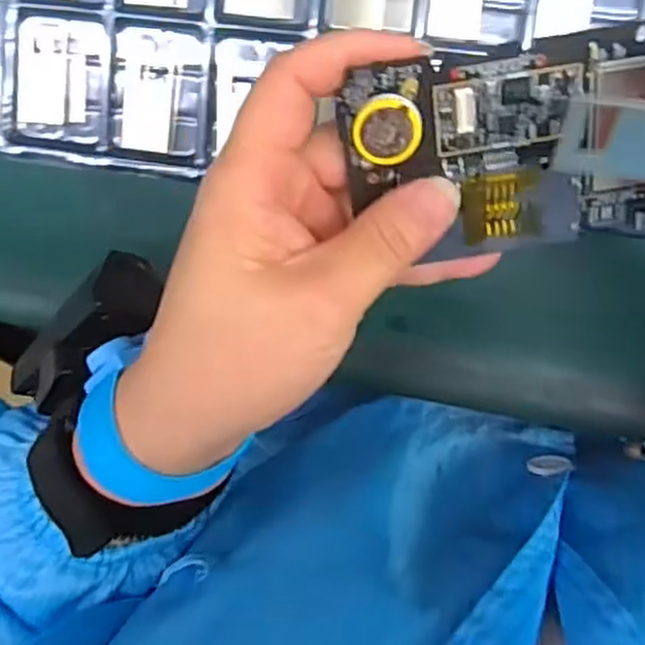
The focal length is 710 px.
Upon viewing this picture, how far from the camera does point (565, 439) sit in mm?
361

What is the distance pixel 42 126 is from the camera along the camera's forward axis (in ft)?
1.107

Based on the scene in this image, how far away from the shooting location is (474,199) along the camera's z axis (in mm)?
217

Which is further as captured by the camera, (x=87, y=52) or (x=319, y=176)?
(x=87, y=52)

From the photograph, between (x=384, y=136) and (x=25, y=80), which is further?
(x=25, y=80)

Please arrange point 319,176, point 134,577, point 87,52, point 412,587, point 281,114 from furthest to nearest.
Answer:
point 87,52 → point 134,577 → point 412,587 → point 319,176 → point 281,114

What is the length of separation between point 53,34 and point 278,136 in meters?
0.191

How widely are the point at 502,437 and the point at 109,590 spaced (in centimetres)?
19.0

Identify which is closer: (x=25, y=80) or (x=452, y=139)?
(x=452, y=139)

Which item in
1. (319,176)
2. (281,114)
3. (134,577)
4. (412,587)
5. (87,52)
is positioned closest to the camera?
(281,114)

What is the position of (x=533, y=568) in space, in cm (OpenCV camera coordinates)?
(7.1, 8.0, 24.3)

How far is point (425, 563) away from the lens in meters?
0.255

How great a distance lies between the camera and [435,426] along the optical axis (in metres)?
0.344

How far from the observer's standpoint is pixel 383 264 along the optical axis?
0.665 ft

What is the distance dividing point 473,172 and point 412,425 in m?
0.156

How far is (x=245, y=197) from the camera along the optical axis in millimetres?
193

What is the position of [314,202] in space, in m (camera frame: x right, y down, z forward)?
(-0.002, -0.038, 0.217)

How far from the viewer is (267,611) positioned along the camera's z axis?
239mm

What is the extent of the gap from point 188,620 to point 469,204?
16.1cm

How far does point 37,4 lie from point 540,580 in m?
0.319

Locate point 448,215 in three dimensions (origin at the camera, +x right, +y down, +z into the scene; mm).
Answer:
(38, -32, 207)

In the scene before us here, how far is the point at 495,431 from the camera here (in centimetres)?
35.9
